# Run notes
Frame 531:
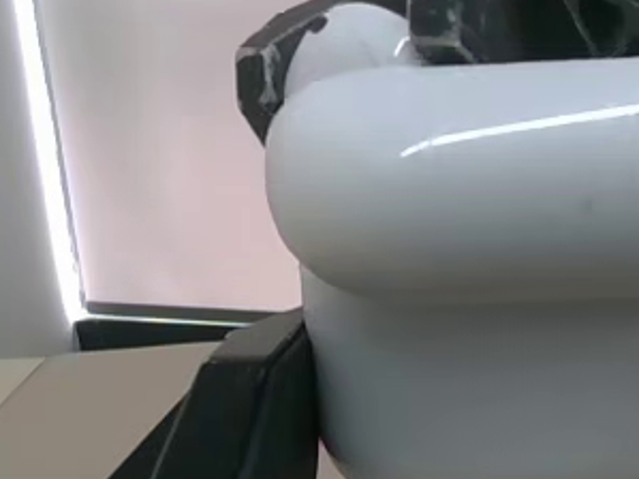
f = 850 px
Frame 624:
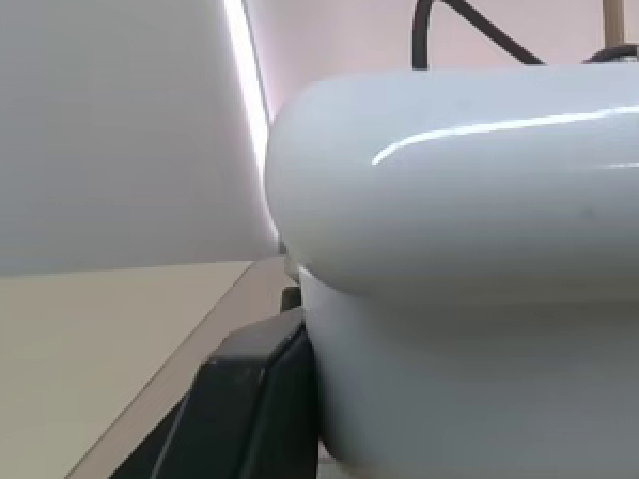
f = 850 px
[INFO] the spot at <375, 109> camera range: 7.7cm
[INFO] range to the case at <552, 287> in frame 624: 7.5cm
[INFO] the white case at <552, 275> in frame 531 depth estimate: 7.2cm
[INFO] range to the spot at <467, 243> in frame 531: 7.1cm
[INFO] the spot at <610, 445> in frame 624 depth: 8.6cm
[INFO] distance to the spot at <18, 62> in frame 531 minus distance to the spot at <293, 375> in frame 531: 119.1cm
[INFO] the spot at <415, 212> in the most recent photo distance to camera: 7.4cm
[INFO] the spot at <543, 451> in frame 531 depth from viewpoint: 8.5cm
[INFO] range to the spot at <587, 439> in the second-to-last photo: 8.4cm
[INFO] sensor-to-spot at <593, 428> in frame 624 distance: 8.6cm
